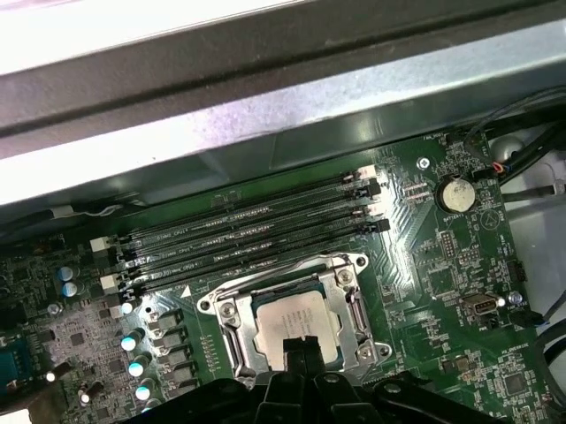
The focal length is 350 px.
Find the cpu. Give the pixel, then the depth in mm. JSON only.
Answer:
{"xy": [280, 320], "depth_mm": 197}

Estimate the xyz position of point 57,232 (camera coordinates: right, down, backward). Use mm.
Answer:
(-127, 10, -197)

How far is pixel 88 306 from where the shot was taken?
0.20 meters

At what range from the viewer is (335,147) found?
0.18m

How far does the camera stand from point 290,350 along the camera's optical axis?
5.72 inches

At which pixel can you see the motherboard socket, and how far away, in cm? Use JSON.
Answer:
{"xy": [223, 320], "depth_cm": 19.8}

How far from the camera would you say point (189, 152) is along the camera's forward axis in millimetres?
55

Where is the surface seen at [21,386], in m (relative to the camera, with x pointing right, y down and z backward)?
(-0.143, 0.094, -0.191)

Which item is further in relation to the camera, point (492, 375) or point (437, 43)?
point (492, 375)

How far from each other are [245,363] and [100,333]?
85mm

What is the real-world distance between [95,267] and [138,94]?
0.572ft

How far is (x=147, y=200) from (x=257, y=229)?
0.208 feet

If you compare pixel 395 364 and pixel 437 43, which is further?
pixel 395 364

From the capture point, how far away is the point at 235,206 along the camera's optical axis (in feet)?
0.66

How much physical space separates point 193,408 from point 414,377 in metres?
0.16

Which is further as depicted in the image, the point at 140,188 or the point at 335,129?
the point at 140,188

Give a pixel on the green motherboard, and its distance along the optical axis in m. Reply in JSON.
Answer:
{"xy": [441, 282], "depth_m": 0.211}

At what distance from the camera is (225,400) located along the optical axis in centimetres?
9.8

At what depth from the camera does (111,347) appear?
0.653 ft

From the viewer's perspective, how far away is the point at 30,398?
0.18 metres
